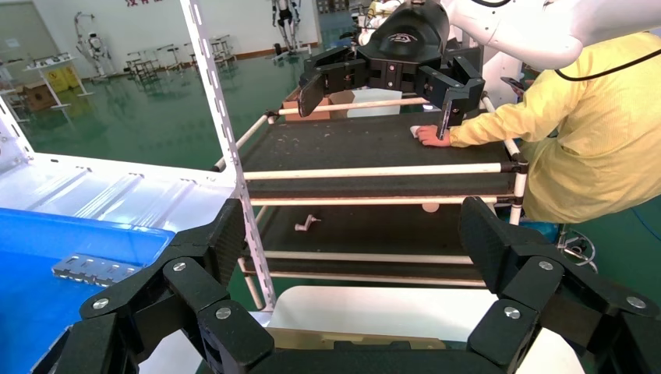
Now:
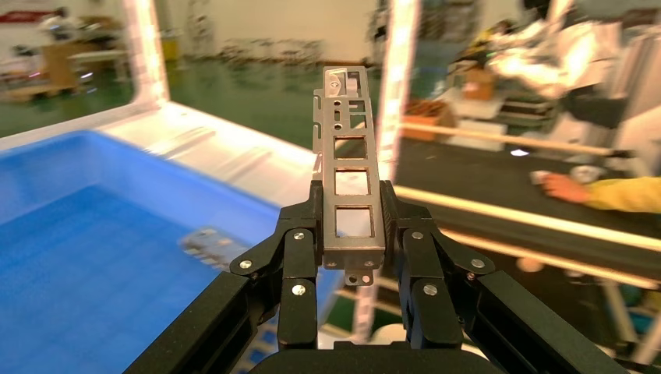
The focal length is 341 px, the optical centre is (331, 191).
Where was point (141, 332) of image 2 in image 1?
[20, 343]
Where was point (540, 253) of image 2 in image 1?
[414, 197]
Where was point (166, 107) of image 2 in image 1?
[38, 157]
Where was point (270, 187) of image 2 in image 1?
[140, 206]
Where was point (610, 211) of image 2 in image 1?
[469, 147]
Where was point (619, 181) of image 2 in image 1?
[471, 121]
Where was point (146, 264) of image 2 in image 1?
[23, 295]
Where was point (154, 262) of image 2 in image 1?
[30, 291]
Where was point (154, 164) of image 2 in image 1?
[14, 216]
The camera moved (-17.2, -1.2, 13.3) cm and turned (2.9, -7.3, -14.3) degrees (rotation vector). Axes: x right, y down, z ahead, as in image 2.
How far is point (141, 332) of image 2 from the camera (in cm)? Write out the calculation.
Same point in image 1: (20, 343)
Lens distortion: small
With the camera's turn undone = (20, 343) rotated by (-2.9, 7.3, 14.3) degrees = (61, 277)
Shift in x = 61 − 141 = -80 px
Pixels from centre = 61 − 331 = -270 px
Depth = (focal length × move right − pixels from centre × move ahead) / shift = (341 × (-17.2) − (-270) × 13.3) / (-80) = (-5865.2 − (-3591)) / (-80) = -2274.2 / (-80) = 28.4 cm
